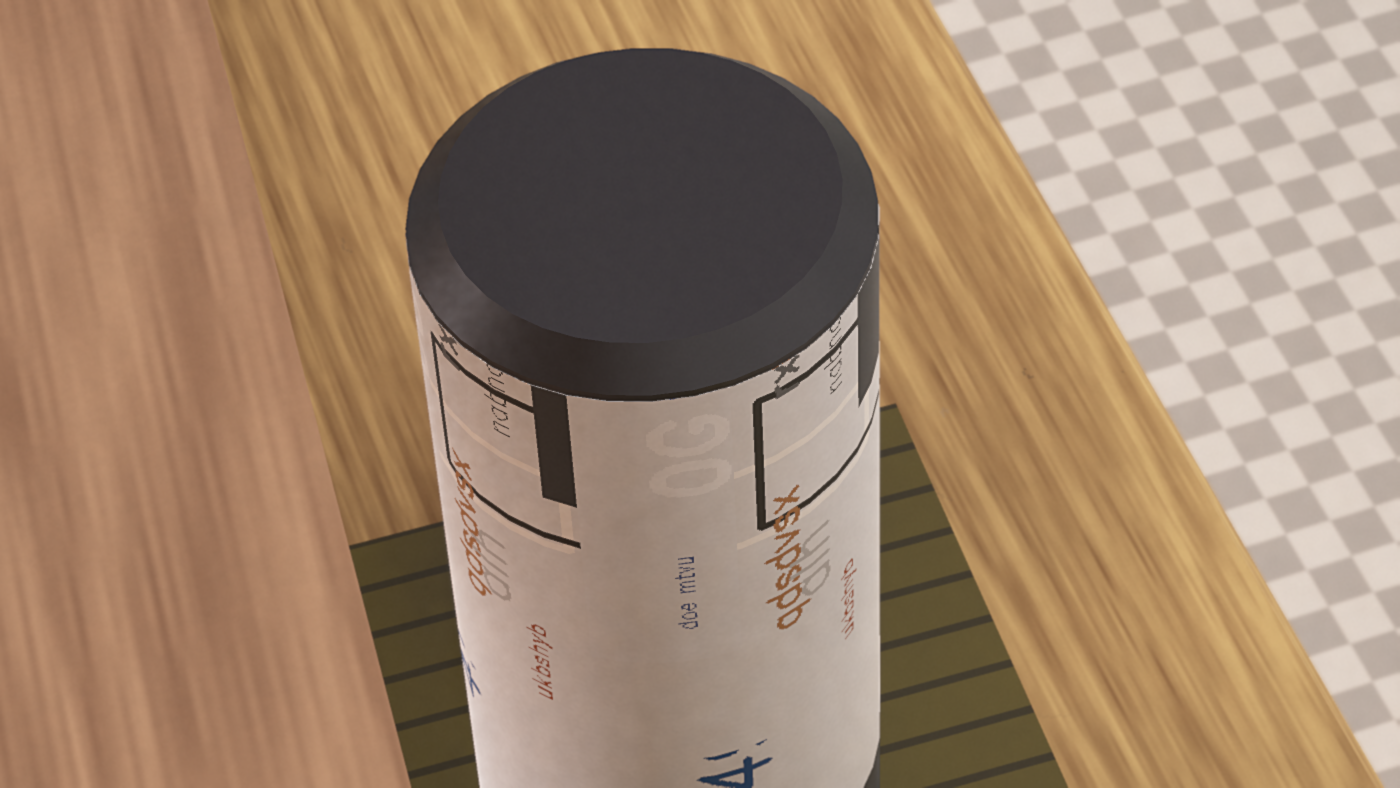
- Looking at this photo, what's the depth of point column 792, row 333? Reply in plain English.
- Point column 792, row 333 sits about 0.42 m away.
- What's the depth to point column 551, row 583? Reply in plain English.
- Depth: 0.45 m.
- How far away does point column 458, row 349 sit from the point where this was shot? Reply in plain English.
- Point column 458, row 349 sits about 0.43 m away.
